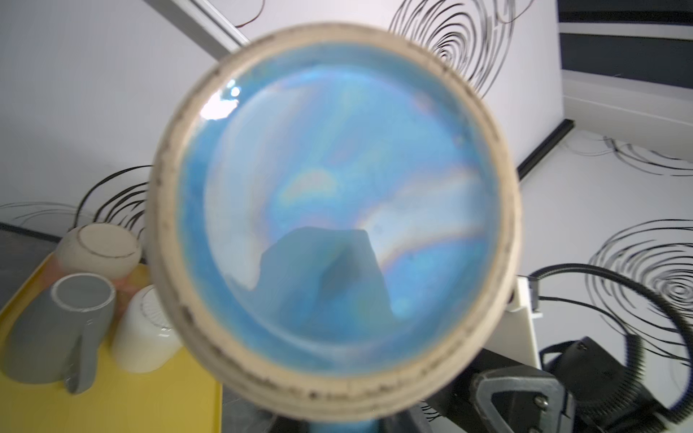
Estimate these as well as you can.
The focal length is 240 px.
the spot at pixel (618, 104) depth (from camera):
1.797 m
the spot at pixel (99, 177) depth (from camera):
0.412 m
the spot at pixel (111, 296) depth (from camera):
0.292 m
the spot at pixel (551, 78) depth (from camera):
0.671 m
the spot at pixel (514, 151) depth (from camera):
0.789 m
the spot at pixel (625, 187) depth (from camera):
0.660 m
